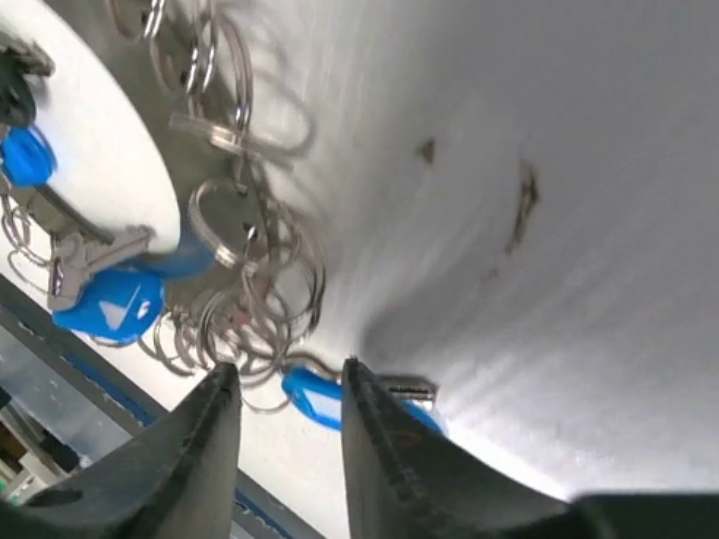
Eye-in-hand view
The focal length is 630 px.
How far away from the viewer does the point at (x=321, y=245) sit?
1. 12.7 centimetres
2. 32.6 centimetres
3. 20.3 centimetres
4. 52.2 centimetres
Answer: 1
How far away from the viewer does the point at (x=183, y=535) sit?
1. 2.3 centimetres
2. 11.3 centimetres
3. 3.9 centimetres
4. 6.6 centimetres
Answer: 4
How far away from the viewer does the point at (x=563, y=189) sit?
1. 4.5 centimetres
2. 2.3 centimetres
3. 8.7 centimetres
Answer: 3
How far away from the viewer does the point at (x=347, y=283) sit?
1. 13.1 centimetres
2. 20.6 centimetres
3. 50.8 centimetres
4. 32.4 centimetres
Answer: 1
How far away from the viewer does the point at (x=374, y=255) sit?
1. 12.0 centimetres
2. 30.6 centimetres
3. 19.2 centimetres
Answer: 1
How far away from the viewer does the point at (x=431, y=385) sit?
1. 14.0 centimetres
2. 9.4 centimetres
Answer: 1
